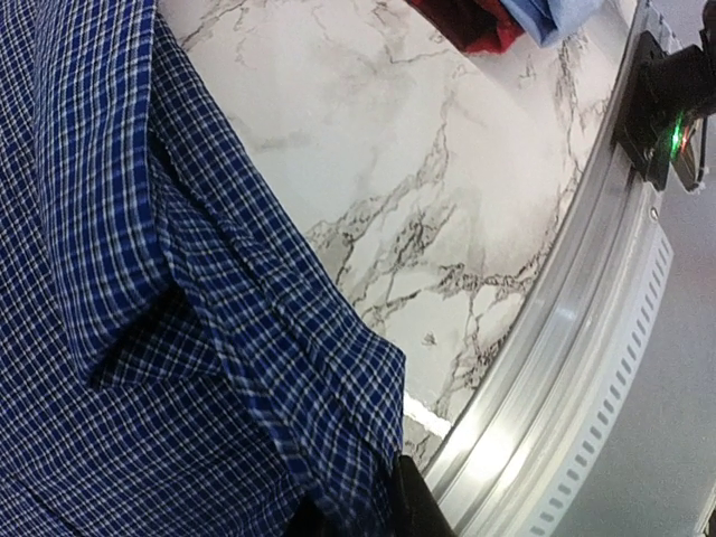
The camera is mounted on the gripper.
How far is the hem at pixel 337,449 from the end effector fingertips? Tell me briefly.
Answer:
The distance from the fingertips to the hem at pixel 337,449 is 14 mm.
